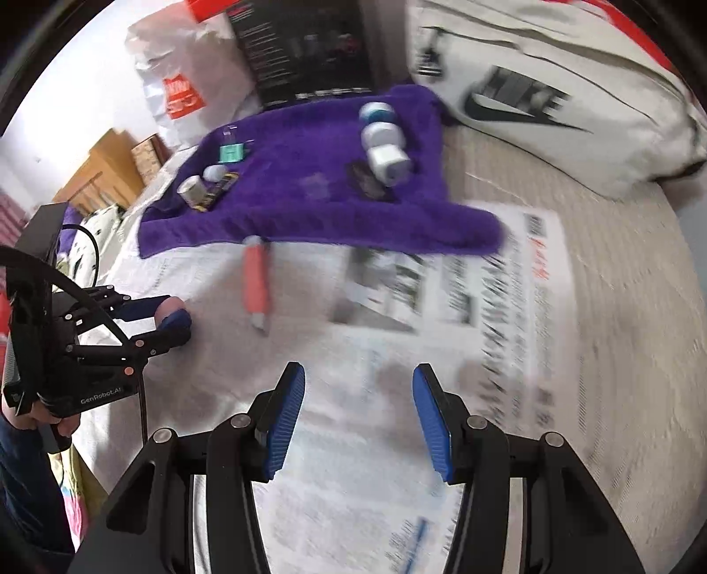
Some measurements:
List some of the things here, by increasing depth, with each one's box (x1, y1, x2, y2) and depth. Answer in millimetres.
newspaper sheet: [254, 202, 584, 574]; 129 mm
red utility knife: [243, 236, 270, 335]; 192 mm
white tape roll: [367, 144, 412, 187]; 207 mm
white tape roll: [361, 122, 406, 151]; 224 mm
purple towel: [138, 85, 502, 258]; 253 mm
white tape roll: [177, 175, 207, 207]; 259 mm

